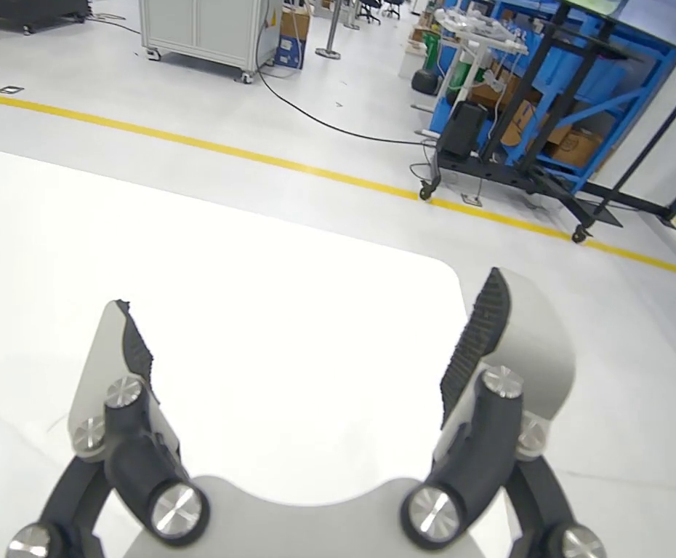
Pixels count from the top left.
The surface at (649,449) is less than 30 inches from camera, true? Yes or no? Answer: No
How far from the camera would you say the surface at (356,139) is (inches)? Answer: Roughly 99.5 inches.
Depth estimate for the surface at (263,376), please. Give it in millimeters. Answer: 293 millimeters, roughly.
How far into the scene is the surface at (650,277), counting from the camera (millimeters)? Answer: The surface at (650,277) sits about 2047 millimeters away.
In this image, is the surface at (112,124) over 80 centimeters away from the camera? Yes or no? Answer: Yes
